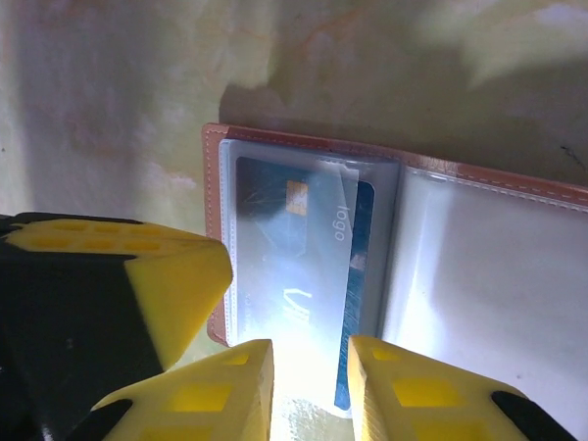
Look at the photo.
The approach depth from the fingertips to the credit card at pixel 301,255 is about 4.3 cm.
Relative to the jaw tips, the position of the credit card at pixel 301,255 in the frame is higher.
